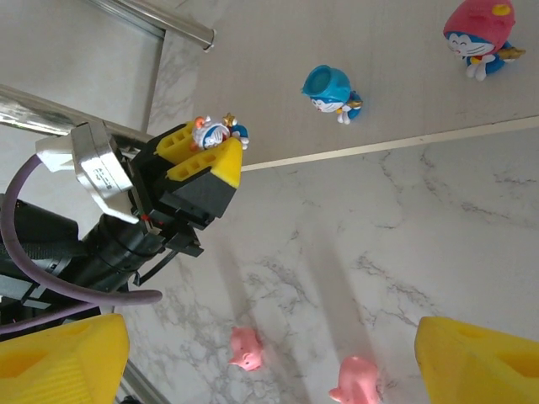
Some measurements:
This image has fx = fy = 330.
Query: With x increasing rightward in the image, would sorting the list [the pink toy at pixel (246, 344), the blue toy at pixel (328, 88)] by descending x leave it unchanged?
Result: no
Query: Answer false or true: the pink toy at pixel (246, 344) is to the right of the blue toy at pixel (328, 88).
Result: false
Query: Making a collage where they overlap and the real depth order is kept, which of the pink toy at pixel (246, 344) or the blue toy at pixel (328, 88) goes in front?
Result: the blue toy
